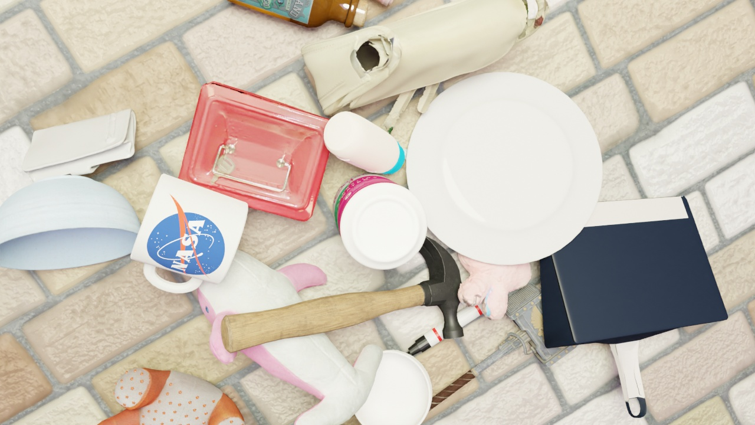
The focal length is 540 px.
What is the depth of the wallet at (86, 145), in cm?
60.4
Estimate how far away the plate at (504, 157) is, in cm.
66.3
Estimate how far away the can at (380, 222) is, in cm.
60.9
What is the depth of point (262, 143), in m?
0.578
